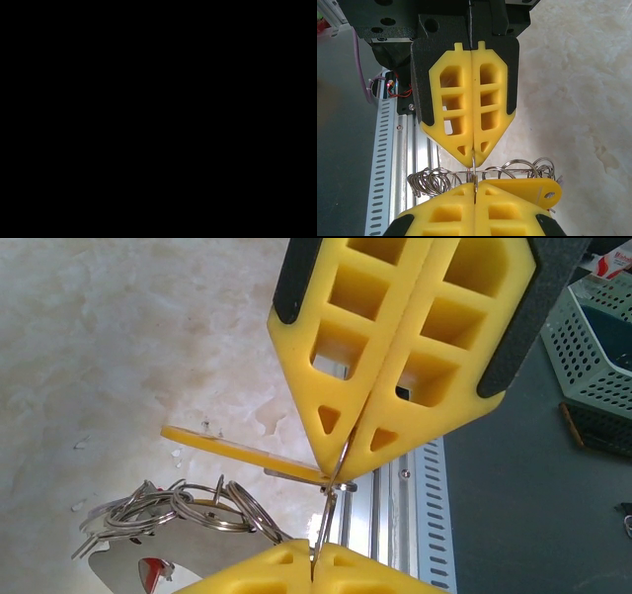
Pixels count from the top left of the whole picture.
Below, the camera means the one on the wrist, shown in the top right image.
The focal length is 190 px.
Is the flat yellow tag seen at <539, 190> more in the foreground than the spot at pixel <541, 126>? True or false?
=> true
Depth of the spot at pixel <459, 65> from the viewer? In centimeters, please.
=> around 9.0 centimeters
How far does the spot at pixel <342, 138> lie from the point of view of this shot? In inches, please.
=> around 15.7 inches
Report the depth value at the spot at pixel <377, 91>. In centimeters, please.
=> around 44.9 centimeters
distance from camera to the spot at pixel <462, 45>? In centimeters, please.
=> around 9.0 centimeters
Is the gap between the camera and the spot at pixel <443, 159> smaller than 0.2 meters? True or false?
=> false
